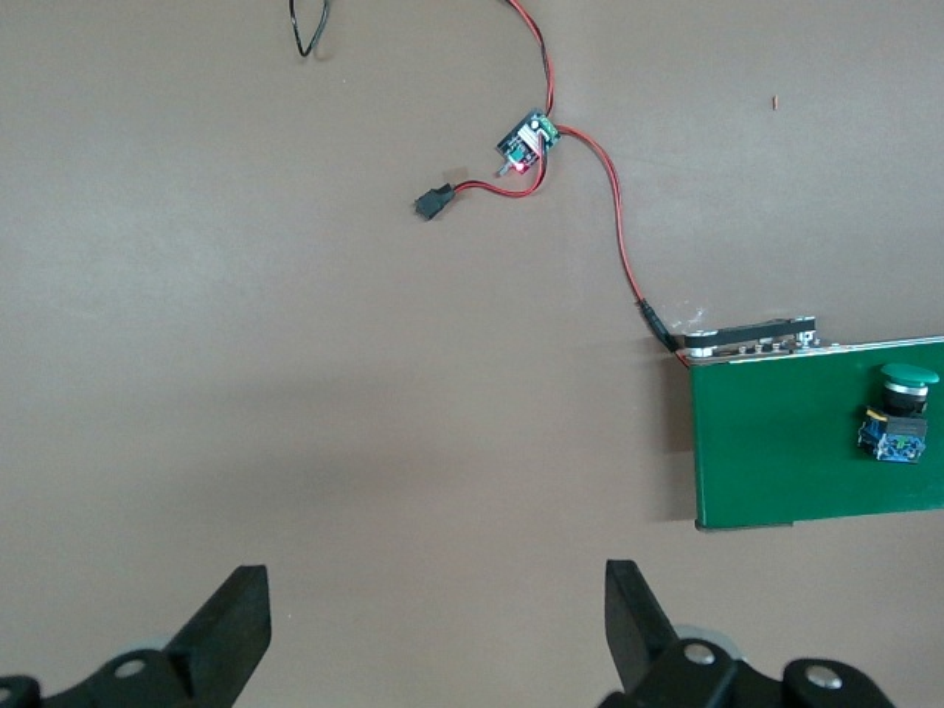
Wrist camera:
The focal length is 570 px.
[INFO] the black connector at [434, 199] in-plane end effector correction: Left: 3.0 centimeters; up: 17.8 centimeters.
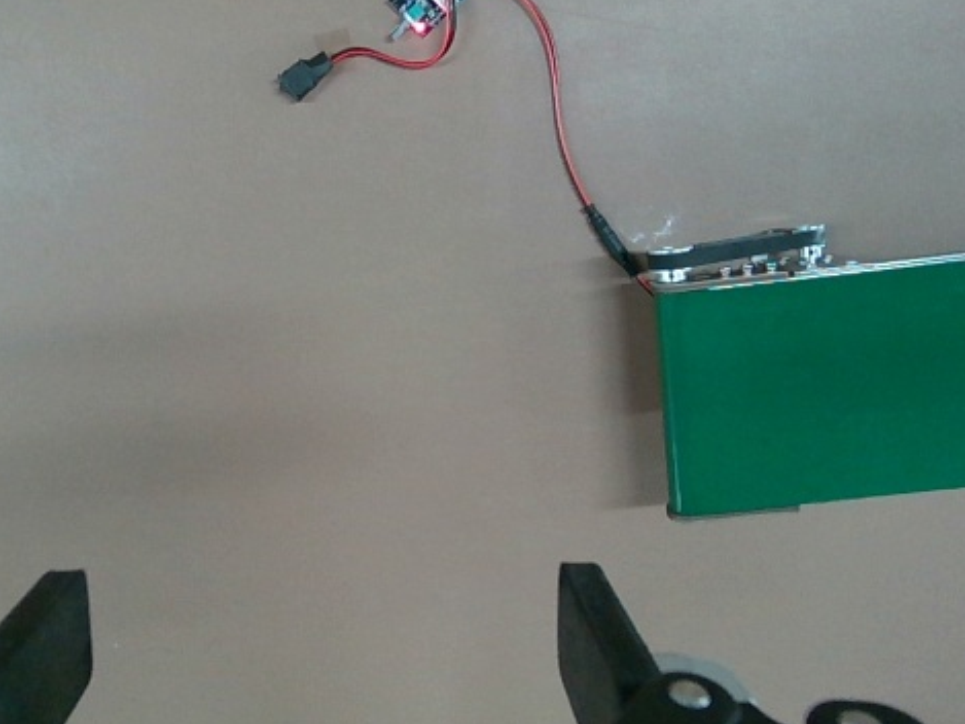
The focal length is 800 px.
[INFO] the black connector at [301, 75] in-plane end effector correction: Left: 4.3 centimeters; up: 17.1 centimeters.
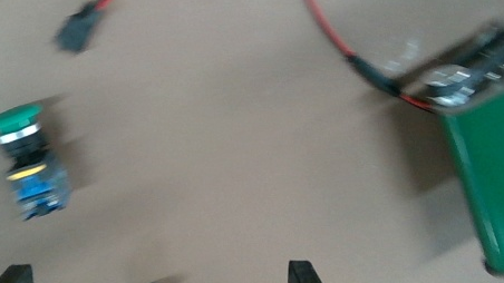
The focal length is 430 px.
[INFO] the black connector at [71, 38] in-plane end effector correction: Left: 7.6 centimeters; up: 10.0 centimeters.
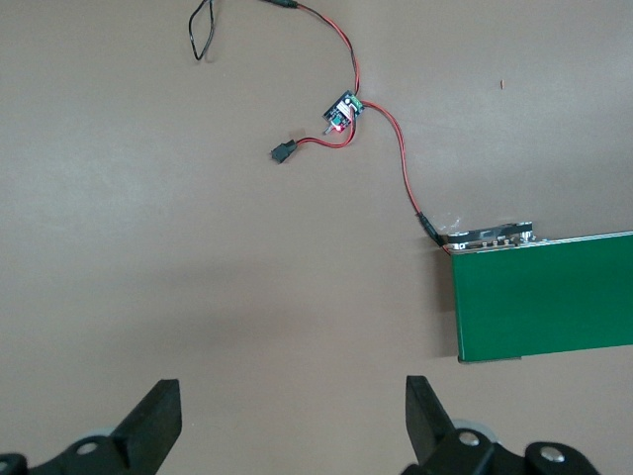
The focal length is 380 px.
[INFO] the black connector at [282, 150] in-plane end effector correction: Left: 4.4 centimeters; up: 15.8 centimeters.
